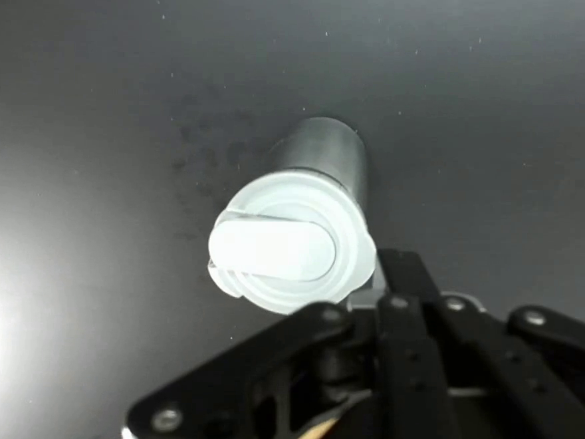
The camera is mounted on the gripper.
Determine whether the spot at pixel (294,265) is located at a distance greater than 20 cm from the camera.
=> yes
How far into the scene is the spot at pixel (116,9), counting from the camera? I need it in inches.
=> 19.0 in
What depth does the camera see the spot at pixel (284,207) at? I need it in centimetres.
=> 27.0 cm
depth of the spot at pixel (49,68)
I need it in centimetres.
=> 51.0 cm
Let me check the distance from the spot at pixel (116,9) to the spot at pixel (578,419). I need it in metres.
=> 0.517 m
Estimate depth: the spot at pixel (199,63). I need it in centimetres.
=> 49.0 cm
